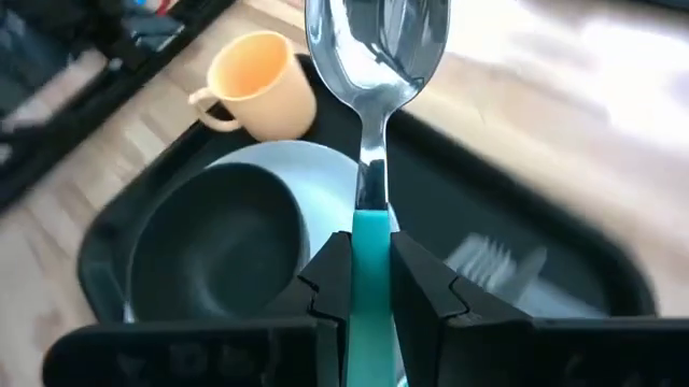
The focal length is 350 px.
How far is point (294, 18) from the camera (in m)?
0.49
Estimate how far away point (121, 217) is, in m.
0.40
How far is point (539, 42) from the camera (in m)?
0.37
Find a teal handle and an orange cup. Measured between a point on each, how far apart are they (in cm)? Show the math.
Teal handle: at (371, 329), depth ~ 9.3 cm
Orange cup: at (256, 81), depth ~ 36.5 cm
Offset in the image plane ~ 18.3 cm
Depth offset = 36.5 - 9.3 = 27.2 cm
Straight-line distance = sqrt(offset in the image plane**2 + depth offset**2) = sqrt(18.3**2 + 27.2**2) = 32.8 cm
